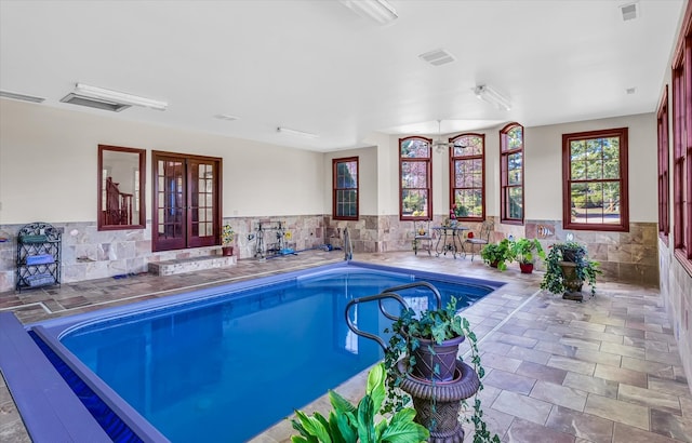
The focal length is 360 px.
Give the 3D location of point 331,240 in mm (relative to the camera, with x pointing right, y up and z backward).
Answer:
(-443, -574, -11078)

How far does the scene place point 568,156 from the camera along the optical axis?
723 cm

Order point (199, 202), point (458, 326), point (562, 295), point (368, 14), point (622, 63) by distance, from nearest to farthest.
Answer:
1. point (458, 326)
2. point (368, 14)
3. point (622, 63)
4. point (562, 295)
5. point (199, 202)

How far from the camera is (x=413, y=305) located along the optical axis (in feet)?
19.4

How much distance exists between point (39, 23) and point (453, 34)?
12.6 feet

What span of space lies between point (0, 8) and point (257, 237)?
6.78m

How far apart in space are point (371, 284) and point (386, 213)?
329 cm

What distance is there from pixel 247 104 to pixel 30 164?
365cm

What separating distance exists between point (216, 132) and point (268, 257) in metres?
3.24

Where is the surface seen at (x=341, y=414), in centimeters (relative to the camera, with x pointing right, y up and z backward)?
(-2, -66, -124)

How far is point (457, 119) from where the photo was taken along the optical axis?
7.51 m

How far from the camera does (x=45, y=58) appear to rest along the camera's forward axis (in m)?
4.08

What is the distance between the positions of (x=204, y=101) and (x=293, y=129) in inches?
95.2

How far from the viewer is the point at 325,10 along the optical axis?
3150 millimetres

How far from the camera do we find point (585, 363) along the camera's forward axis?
10.6 feet

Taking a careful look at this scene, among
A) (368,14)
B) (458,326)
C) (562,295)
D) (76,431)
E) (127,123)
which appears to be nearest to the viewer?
(458,326)

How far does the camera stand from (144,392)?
3254 millimetres

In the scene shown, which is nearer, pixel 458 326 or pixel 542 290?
pixel 458 326

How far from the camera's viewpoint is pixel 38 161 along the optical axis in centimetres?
602

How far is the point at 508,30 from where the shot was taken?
3539mm

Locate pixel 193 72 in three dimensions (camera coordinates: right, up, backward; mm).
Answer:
(-1908, 1854, -4551)

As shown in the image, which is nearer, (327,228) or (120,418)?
(120,418)

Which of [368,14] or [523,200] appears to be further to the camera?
[523,200]
